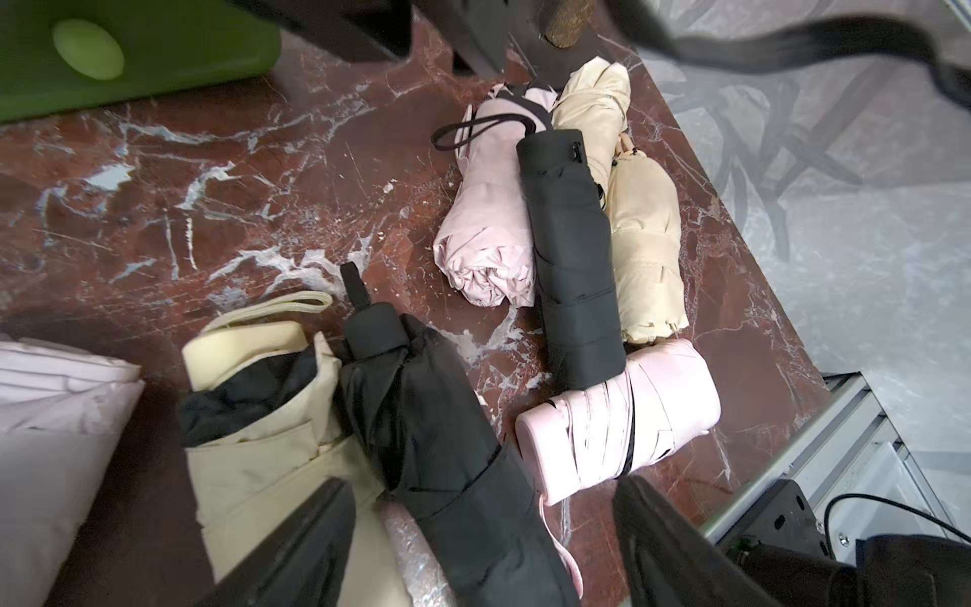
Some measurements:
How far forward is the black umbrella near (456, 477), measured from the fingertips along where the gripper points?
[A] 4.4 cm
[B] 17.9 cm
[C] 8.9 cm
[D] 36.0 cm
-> [A] 4.4 cm
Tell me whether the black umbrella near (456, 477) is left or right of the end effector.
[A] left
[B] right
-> [A] left
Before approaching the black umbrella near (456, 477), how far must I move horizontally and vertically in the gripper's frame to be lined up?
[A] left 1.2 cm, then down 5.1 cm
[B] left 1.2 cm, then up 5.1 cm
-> [A] left 1.2 cm, then down 5.1 cm
